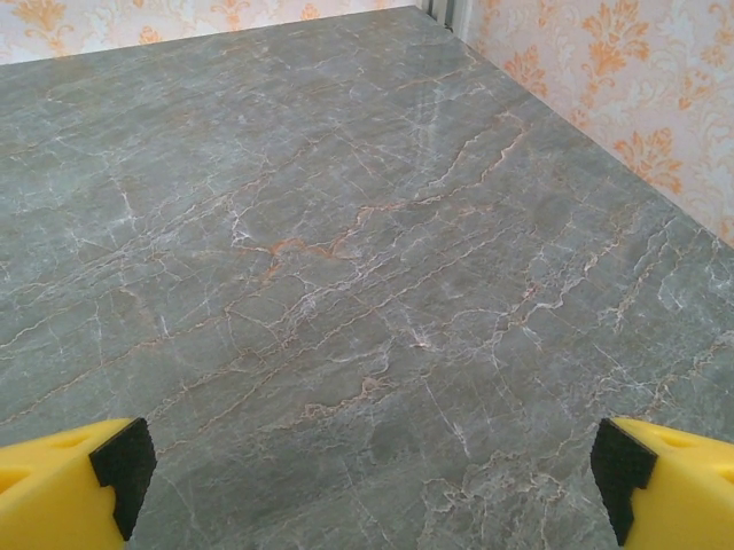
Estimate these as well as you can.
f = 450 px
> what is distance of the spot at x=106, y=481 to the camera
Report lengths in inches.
3
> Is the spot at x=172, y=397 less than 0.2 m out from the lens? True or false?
True.
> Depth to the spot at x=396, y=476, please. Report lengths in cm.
15
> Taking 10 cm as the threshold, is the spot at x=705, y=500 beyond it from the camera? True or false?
False.
